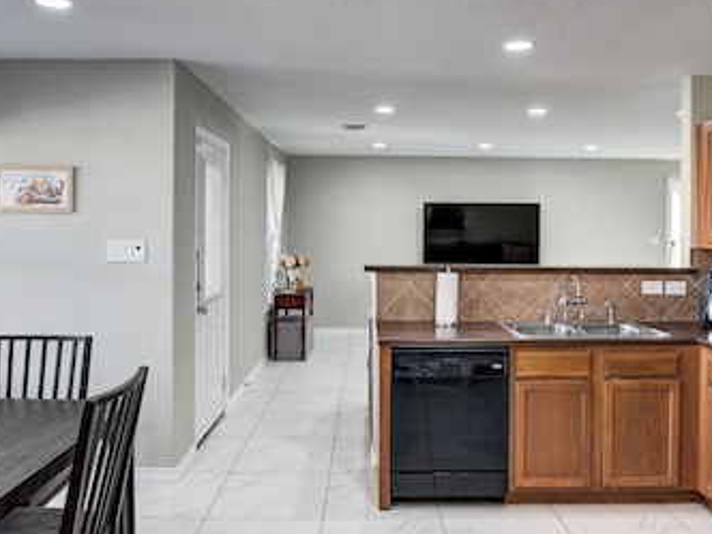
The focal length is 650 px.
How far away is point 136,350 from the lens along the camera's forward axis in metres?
3.68

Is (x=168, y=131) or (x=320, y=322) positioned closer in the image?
(x=168, y=131)

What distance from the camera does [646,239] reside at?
8.57 m

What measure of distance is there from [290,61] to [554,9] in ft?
4.97

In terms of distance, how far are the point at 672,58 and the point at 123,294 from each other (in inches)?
131

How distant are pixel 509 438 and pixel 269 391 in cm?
285

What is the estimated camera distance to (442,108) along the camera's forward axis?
494cm

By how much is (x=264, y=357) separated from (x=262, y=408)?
173cm

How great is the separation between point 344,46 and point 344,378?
12.1ft

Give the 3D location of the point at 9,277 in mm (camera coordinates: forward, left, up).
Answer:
(3687, 1953, -52)

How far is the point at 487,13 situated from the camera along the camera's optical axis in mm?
2715

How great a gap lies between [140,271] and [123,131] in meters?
0.79

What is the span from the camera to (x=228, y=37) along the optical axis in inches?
122

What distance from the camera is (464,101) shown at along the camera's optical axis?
4.71m

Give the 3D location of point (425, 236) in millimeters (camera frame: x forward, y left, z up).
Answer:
(8332, -906, 405)

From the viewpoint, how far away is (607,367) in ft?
10.9

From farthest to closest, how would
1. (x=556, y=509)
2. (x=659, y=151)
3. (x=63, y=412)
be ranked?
(x=659, y=151) → (x=556, y=509) → (x=63, y=412)

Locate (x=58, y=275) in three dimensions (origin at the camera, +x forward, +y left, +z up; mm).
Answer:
(3670, 1670, -39)

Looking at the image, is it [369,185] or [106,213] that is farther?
[369,185]

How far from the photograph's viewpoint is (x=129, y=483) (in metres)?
2.61

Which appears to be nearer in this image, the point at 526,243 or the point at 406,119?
the point at 406,119

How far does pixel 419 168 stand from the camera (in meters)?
8.36

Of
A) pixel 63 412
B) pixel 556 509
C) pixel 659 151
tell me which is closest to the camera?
pixel 63 412
